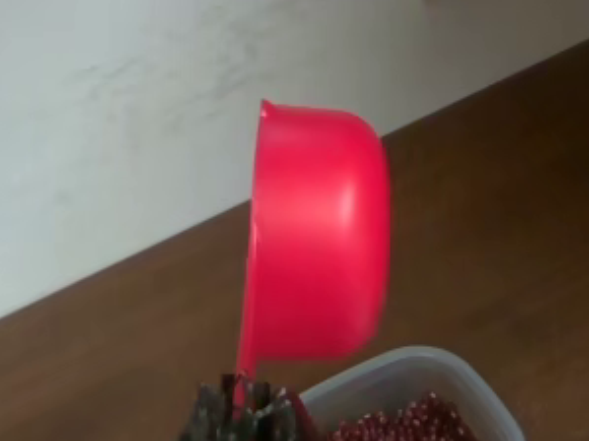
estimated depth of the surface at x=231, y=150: 0.66 m
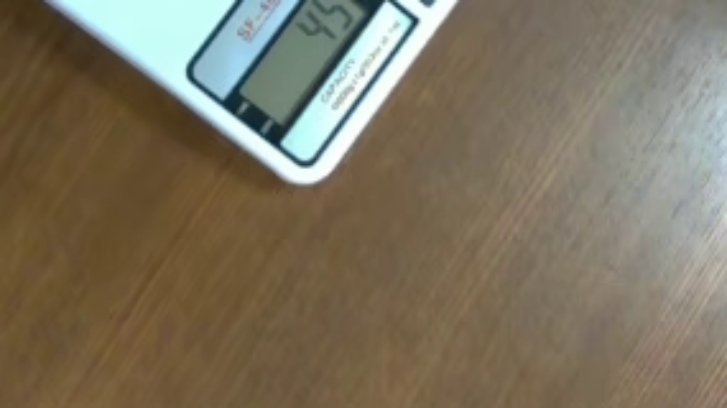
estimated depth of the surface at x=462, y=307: 0.32 m
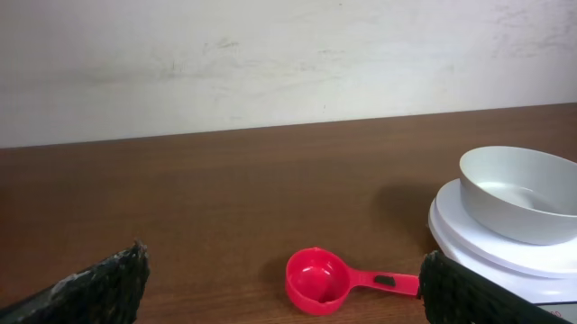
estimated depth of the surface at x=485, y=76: 0.62 m
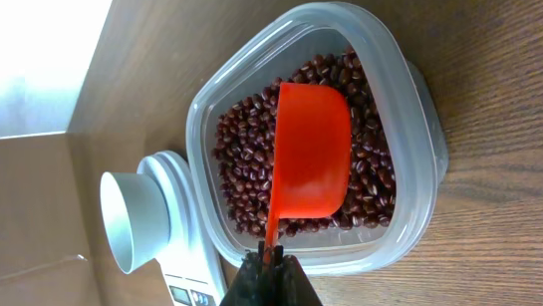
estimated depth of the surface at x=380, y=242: 0.12 m
